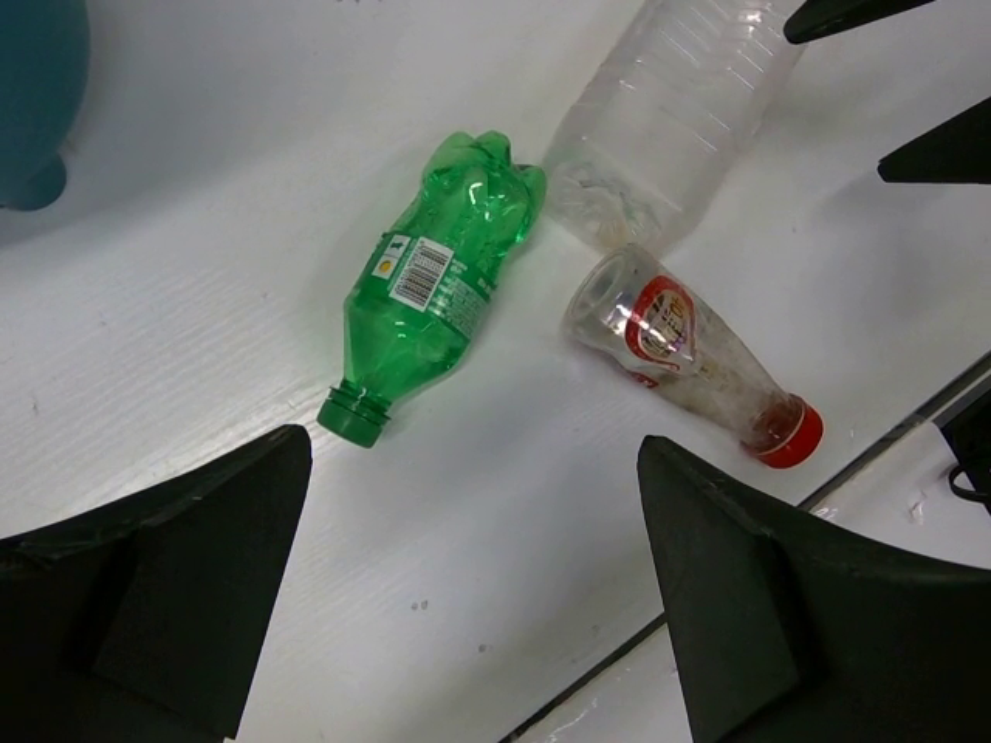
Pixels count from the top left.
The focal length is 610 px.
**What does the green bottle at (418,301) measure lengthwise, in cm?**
15.7 cm

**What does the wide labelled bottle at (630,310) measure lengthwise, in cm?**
15.1 cm

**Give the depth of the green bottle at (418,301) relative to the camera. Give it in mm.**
266 mm

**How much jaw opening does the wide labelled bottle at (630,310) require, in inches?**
1.9 in

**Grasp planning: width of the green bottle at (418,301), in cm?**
5.7 cm

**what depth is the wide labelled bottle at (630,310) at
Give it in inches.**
11.2 in

